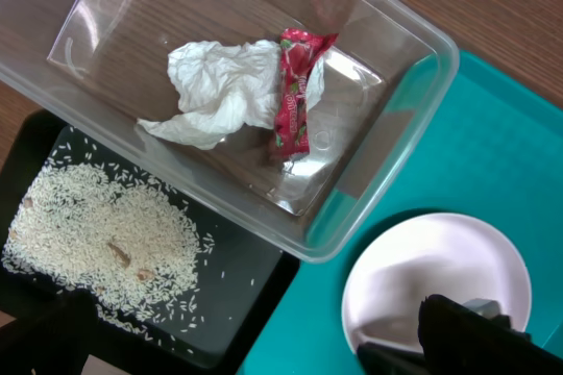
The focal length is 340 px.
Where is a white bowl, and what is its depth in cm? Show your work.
Location: (442, 254)
Edges: (343, 299), (523, 262)
Size in the image = sqrt((523 - 343)**2 + (299 - 262)**2) = 184 px
True size ~ 18.5 cm
Distance from the camera = focal length * true size / size in the image = 340 * 18.5 / 184 = 34.2 cm
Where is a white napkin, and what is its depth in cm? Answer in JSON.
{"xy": [224, 77], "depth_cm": 28.0}
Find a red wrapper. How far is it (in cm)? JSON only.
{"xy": [303, 45], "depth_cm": 29.9}
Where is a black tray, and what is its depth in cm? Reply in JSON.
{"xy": [245, 256], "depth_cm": 34.2}
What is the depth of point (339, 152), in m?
0.332
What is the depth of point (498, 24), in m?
0.320
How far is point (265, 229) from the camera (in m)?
0.247
